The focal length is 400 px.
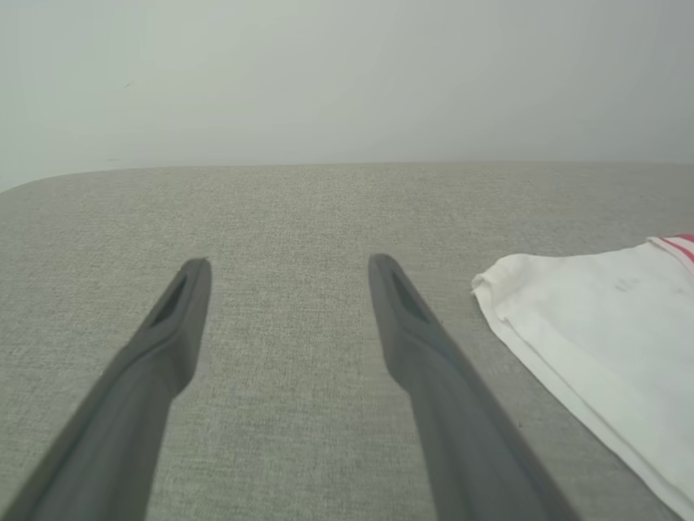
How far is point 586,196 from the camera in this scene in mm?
310

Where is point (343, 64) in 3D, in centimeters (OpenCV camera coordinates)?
(-0.5, -24.6, 48.6)

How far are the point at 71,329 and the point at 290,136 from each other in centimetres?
41.1

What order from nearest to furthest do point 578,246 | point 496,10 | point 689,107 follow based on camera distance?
point 578,246 → point 496,10 → point 689,107

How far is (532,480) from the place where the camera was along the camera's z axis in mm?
57

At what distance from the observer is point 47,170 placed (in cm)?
58.6

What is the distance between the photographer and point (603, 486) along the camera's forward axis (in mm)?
146

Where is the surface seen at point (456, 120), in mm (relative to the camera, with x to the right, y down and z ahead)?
(143, -184, 528)

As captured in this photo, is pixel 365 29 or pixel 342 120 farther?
pixel 342 120

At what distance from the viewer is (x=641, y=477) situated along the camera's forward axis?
0.488 feet

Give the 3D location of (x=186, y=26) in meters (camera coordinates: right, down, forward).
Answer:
(-0.199, -0.292, 0.458)

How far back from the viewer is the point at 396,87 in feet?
1.648

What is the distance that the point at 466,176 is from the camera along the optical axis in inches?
13.86

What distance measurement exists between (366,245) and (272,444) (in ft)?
0.446

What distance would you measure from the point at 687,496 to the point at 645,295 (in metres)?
0.104

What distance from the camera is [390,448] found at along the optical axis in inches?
6.12

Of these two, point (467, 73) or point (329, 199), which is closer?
point (329, 199)

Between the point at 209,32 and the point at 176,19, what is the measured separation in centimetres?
4.3

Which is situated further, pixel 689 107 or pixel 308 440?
pixel 689 107

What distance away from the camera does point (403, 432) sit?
6.30 inches

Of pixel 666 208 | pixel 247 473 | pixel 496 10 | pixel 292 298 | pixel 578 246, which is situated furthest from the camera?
pixel 496 10

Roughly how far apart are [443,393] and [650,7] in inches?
22.92

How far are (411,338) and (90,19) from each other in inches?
23.51
